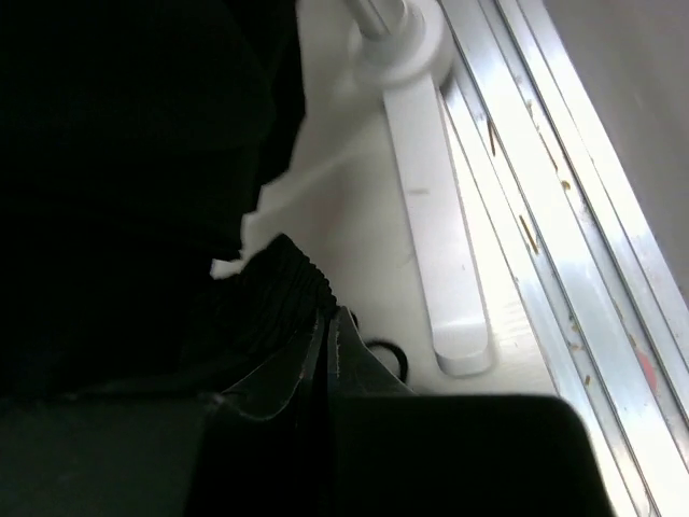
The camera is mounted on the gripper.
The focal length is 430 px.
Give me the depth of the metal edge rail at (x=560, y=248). I'd say 23.3 cm.
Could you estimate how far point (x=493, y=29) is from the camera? Approximately 25.4 cm.
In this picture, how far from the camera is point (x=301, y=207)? About 27.7 cm.
